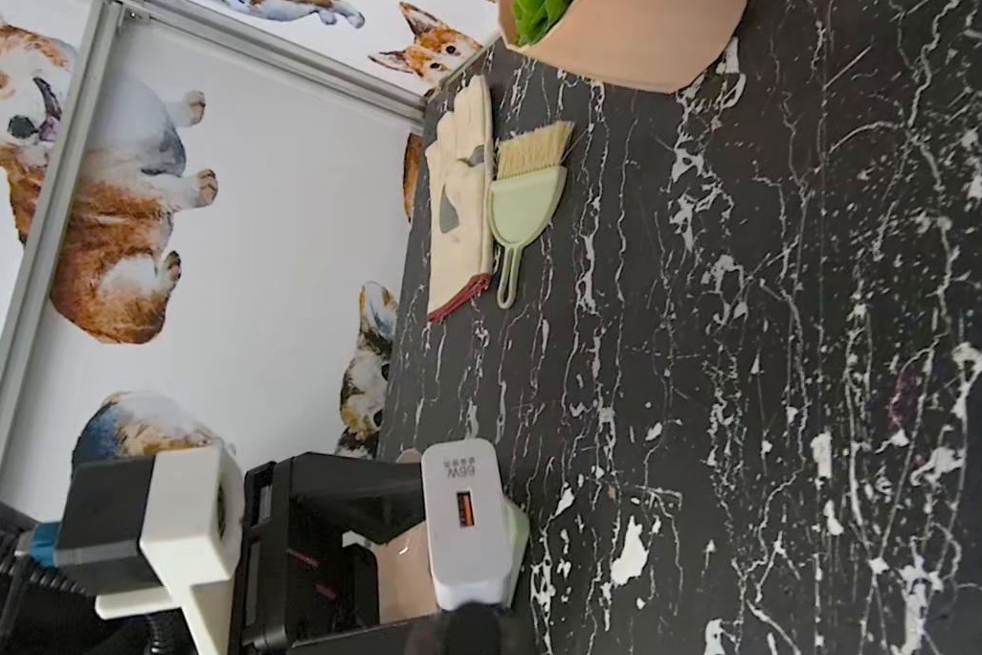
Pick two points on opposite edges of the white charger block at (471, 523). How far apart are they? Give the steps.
Real span ≈ 2.7 cm
Opposite edges: (427, 530), (505, 519)
Span in pixels = √((505 - 427)² + (530 - 519)²) = 79 px
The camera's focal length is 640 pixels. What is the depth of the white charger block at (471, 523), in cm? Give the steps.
Distance from the camera = focal length × real span / span in pixels = 640 × 2.7 / 79 = 21.9 cm
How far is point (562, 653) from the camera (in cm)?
44.6
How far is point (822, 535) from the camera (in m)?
0.30
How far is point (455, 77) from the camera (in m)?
0.86
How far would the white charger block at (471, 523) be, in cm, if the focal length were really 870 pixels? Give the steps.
Distance from the camera = focal length × real span / span in pixels = 870 × 2.7 / 79 = 29.7 cm
